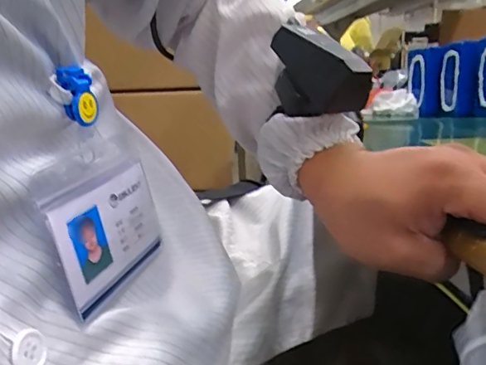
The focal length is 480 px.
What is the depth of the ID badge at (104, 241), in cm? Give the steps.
Edges: (112, 139), (81, 321)
Real span ≈ 10.5 cm
Span in the image = √((112 − 81)² + (321 − 139)²) = 185 px
Depth = focal length × real span ÷ span in the image = 480 × 10.5 ÷ 185 = 27.2 cm
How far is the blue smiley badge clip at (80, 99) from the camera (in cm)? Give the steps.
Edges: (65, 65), (91, 125)
Real span ≈ 3.4 cm
Span in the image = √((91 − 65)² + (125 − 65)²) = 65 px
Depth = focal length × real span ÷ span in the image = 480 × 3.4 ÷ 65 = 25.1 cm
